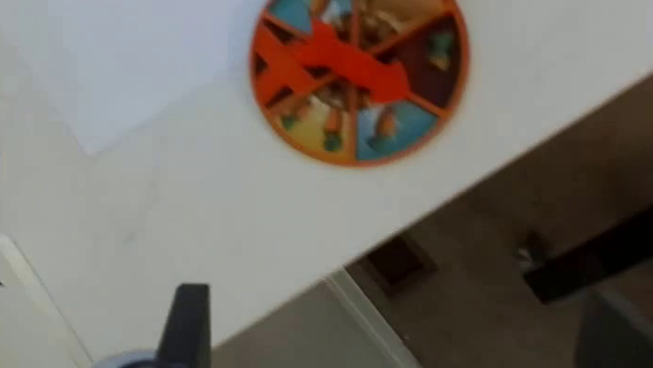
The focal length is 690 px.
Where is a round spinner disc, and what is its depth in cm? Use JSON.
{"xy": [399, 130], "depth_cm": 31.4}
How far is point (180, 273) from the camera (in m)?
0.37
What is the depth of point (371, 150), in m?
0.32
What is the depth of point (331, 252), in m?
0.35
